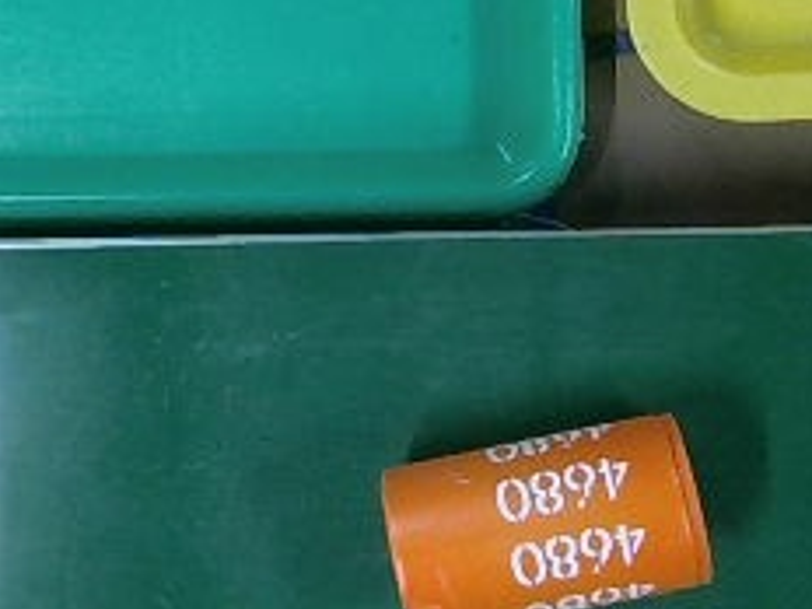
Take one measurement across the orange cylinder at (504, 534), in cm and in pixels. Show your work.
Real size ~ 8.3 cm
Edge pixels: (392, 557), (697, 496)
Size in the image = sqrt((697 - 392)**2 + (557 - 496)**2) = 311 px
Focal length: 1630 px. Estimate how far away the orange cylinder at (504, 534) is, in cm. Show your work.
Distance from the camera = focal length * real size / size in the image = 1630 * 8.3 / 311 = 43.5 cm
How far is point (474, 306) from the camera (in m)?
0.455
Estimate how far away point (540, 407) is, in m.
0.456
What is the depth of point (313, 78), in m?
0.520
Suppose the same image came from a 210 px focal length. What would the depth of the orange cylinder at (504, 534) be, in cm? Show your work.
Distance from the camera = focal length * real size / size in the image = 210 * 8.3 / 311 = 5.6 cm
